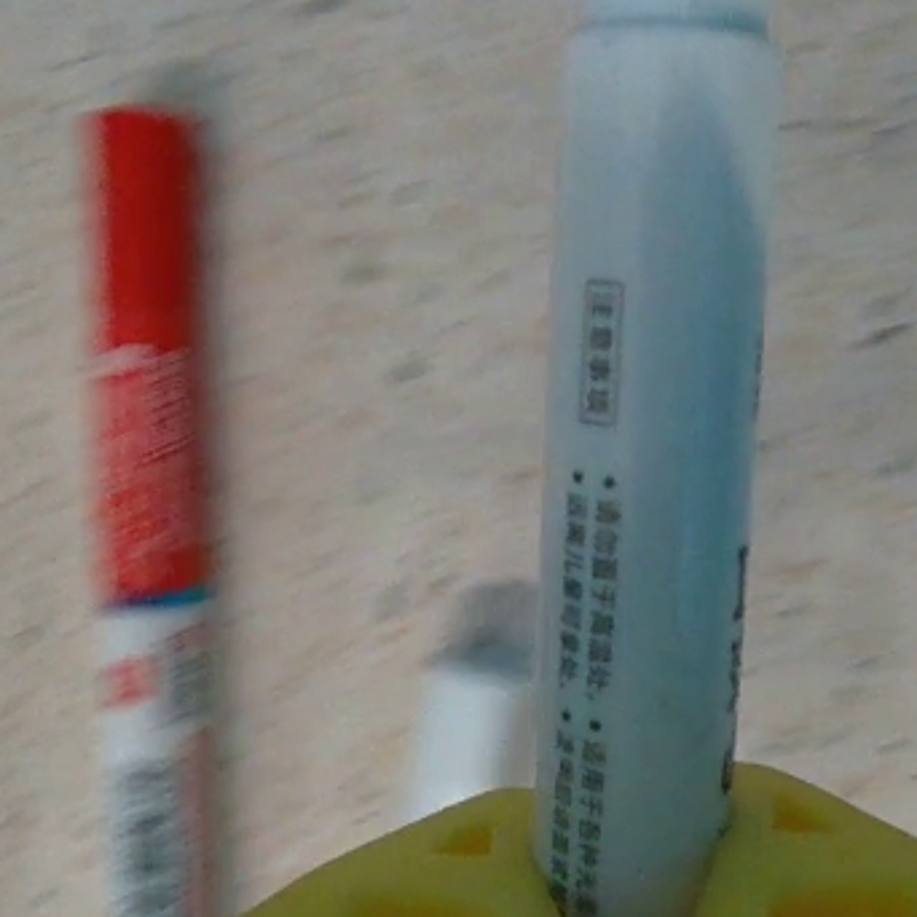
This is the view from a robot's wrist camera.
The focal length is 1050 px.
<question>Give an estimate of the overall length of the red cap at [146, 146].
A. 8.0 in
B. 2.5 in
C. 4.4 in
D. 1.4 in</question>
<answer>D</answer>
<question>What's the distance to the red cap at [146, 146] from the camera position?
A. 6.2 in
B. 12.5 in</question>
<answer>A</answer>
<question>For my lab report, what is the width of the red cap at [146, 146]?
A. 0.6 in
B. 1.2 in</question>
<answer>A</answer>
